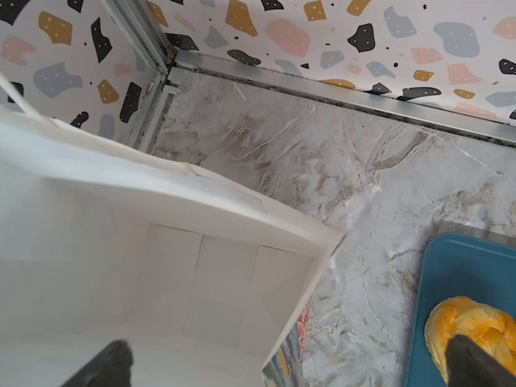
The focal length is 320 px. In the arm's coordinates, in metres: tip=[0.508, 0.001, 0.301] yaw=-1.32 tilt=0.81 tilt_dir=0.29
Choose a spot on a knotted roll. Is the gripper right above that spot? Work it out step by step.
Knotted roll: pixel (474, 326)
Going straight down, the gripper lands at: (294, 317)
Offset right in the image ~ 0.174 m
Offset up in the image ~ -0.007 m
Image right, in the arm's axes = (cos(yaw), sin(yaw)) = (cos(-1.32), sin(-1.32)) = (0.248, -0.969)
Image up, in the arm's axes = (-sin(yaw), cos(yaw)) = (0.969, 0.248)
Move = offset right * image right + offset up * image up = 0.174 * (0.248, -0.969) + (-0.007) * (0.969, 0.248) = (0.036, -0.170) m
New position = tip + move = (0.508, 0.001) + (0.036, -0.170) = (0.544, -0.169) m
Distance to move = sqrt(0.036**2 + (-0.170)**2) = 0.174 m
Lined up (within 0.02 m)? 0.174 >= 0.02, so no
